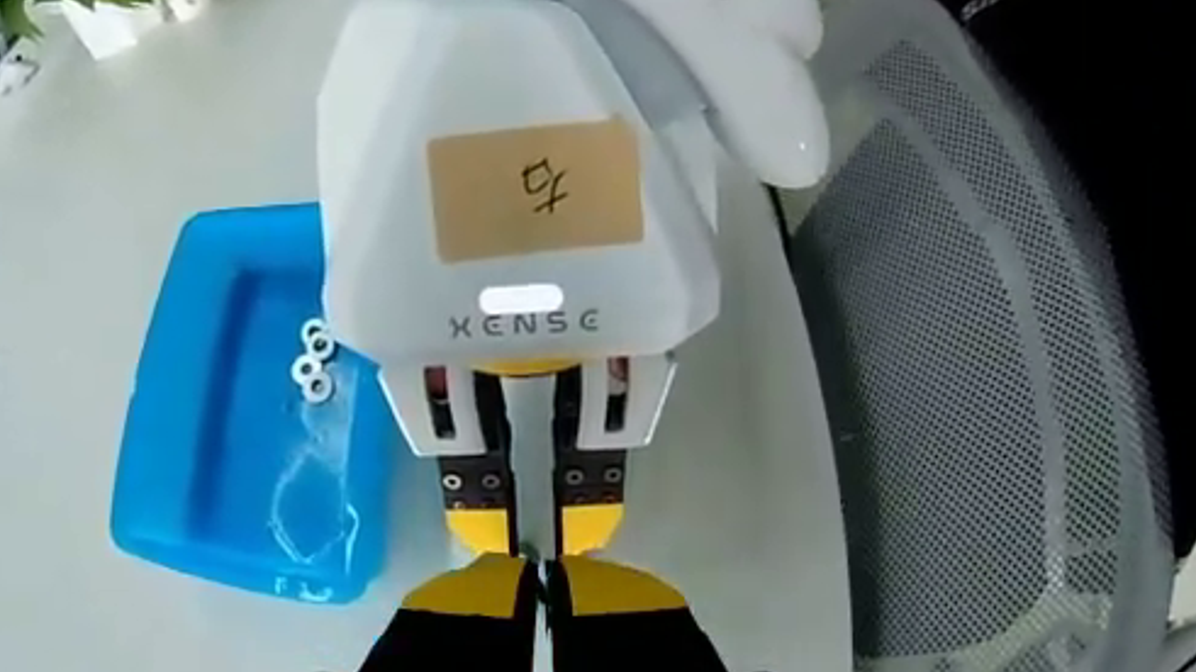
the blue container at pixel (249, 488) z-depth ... 0.209 metres.
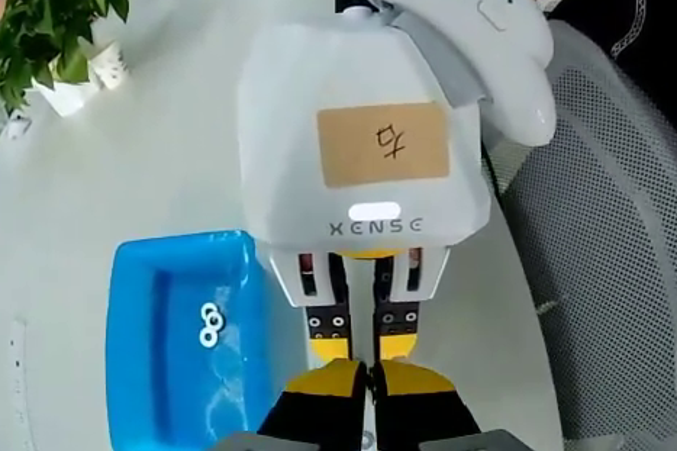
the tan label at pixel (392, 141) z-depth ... 0.056 metres.
